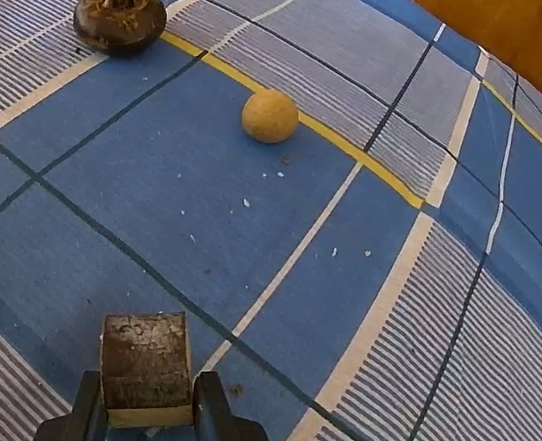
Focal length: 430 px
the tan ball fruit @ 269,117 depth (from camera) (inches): 7
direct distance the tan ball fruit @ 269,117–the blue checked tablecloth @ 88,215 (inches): 3
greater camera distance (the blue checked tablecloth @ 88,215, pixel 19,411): blue checked tablecloth @ 88,215
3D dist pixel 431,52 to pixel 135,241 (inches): 10
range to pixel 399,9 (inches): 12
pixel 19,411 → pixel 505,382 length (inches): 8
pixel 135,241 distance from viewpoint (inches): 6
